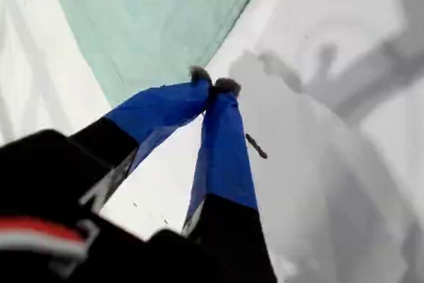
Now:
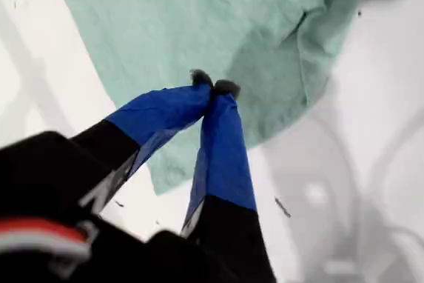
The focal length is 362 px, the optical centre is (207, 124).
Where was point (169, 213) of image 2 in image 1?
[150, 214]
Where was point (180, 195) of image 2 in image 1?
[154, 188]
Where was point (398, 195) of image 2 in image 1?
[389, 107]
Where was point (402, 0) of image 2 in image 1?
out of view
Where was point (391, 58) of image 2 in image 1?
out of view
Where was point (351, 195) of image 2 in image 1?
[327, 129]
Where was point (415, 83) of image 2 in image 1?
out of view
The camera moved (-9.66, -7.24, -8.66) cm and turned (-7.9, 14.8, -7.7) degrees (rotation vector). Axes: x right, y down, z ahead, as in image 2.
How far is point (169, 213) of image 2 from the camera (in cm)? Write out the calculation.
Match in image 1: (150, 214)
Lens distortion: small
Without the rotation = (150, 214) rotated by (7.9, -14.8, 7.7) degrees = (41, 152)
Disparity in x = 41 - 169 = -128 px
Pixels from centre = 41 - 207 = -166 px
Depth = (focal length × move right - pixels from centre × move ahead) / disparity = (362 × (-9.66) - (-166) × (-8.66)) / (-128) = (-3496.92 - 1437.56) / (-128) = -4934.48 / (-128) = 38.6 cm
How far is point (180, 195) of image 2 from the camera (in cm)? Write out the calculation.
Match in image 1: (154, 188)
Lens distortion: small
Without the rotation = (154, 188) rotated by (7.9, -14.8, 7.7) degrees = (49, 126)
Disparity in x = 49 - 180 = -131 px
Pixels from centre = 49 - 207 = -158 px
Depth = (focal length × move right - pixels from centre × move ahead) / disparity = (362 × (-9.66) - (-158) × (-8.66)) / (-131) = (-3496.92 - 1368.28) / (-131) = -4865.2 / (-131) = 37.1 cm
